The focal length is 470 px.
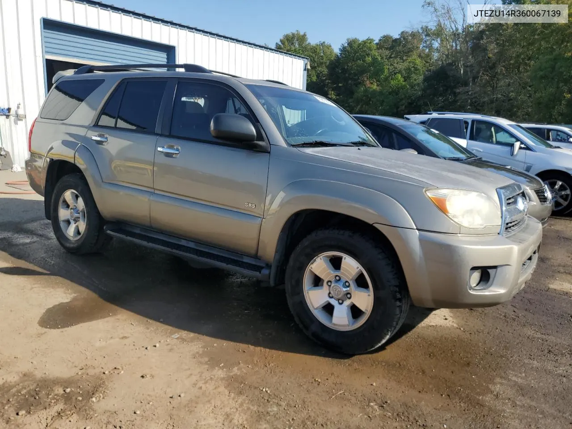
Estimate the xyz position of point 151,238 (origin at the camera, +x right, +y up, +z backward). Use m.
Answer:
(-1.22, -0.22, -4.27)

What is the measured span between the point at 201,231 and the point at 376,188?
1.56 metres

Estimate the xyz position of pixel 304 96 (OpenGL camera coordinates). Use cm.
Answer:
(18, 111, -440)

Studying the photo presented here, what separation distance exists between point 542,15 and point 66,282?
28.8 metres

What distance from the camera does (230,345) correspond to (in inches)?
131

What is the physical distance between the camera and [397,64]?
50.2 metres

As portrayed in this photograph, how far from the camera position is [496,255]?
114 inches

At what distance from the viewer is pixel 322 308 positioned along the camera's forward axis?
131 inches

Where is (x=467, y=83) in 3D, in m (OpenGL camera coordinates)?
(12.77, 9.21, -33.16)

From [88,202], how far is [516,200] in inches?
154

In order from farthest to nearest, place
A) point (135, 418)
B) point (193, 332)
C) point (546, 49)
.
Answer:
1. point (546, 49)
2. point (193, 332)
3. point (135, 418)

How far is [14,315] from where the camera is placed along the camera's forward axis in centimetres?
368

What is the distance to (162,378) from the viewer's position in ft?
9.41

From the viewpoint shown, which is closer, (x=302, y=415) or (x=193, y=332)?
(x=302, y=415)

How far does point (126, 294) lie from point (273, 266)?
1.54 m

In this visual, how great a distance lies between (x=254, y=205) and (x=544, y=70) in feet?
80.5

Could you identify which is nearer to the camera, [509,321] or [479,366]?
[479,366]

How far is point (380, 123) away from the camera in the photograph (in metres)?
7.21

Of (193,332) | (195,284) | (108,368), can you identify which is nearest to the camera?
(108,368)

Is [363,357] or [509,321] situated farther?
[509,321]

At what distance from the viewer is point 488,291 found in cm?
294

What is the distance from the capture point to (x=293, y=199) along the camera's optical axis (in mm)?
3297

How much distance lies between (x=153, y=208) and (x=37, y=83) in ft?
29.5
